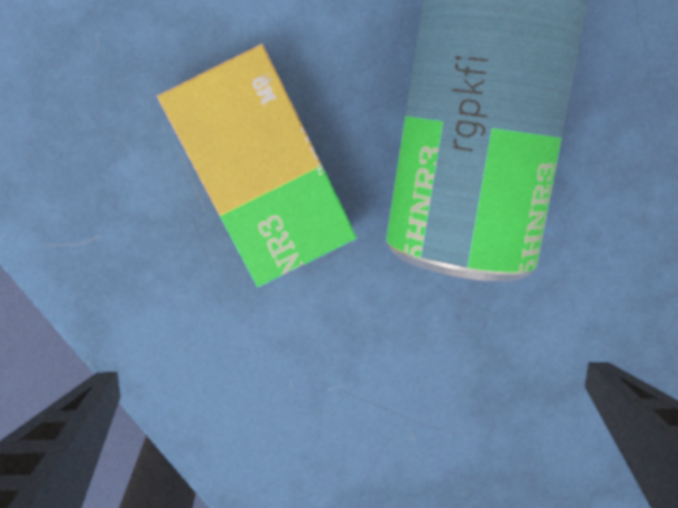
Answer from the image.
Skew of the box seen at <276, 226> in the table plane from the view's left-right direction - 64 deg
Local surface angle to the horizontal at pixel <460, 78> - 38 deg
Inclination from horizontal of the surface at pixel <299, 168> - 0 deg
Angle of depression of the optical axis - 75 deg
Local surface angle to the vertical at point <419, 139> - 26 deg
